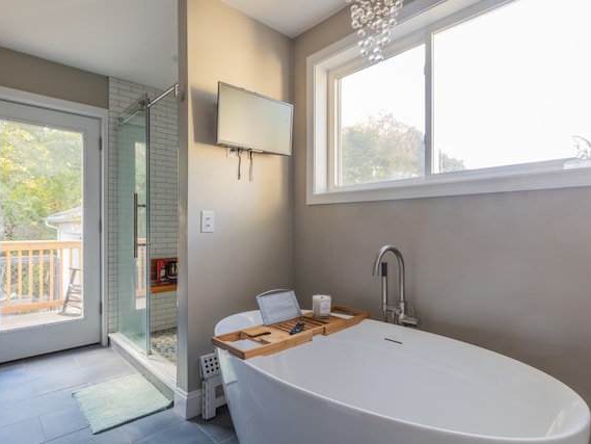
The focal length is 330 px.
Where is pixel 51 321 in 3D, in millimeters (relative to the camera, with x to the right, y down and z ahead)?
(-2076, 849, 2840)

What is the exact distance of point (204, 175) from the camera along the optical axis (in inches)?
78.9

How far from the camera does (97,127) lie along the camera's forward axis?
3.06 meters

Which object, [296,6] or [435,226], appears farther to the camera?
[296,6]

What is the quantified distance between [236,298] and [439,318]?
121 cm

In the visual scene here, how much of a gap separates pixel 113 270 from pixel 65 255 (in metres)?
0.40

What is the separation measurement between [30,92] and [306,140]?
230 cm

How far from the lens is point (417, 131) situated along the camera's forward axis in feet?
6.22

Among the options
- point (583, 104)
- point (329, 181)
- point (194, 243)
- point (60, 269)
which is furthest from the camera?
point (60, 269)

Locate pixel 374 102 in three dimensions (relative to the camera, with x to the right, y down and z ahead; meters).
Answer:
(0.51, -0.77, 2.14)

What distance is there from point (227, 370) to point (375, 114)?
1.69m

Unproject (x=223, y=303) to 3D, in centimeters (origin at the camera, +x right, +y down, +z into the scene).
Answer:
(-45, 51, 210)

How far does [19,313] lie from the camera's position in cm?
269

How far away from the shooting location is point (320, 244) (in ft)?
7.57

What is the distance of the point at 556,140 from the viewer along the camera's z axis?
1.44 m

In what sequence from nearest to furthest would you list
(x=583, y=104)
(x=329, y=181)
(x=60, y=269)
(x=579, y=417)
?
(x=579, y=417) < (x=583, y=104) < (x=329, y=181) < (x=60, y=269)

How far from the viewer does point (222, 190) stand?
6.88 ft

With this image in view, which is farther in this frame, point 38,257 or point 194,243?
point 38,257

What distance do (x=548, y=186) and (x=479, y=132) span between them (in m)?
0.45

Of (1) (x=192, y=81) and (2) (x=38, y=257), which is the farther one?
(2) (x=38, y=257)

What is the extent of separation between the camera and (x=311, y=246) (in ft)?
7.79

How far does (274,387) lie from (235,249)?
3.87ft

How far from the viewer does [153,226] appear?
303cm
